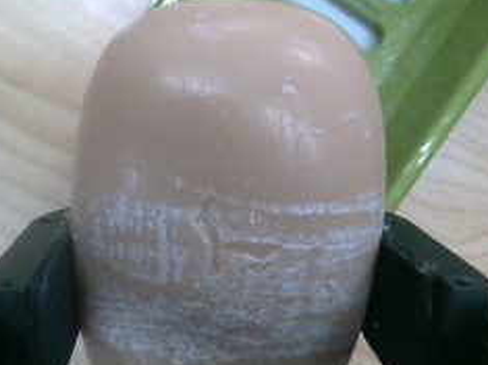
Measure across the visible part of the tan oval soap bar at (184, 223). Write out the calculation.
True size ≈ 5.4 cm
Edges: (71, 223), (381, 223)
Size in the image = 381 − 71 = 310 px
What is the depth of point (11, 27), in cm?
15.1
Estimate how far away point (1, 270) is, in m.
0.07
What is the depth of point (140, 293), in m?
0.08
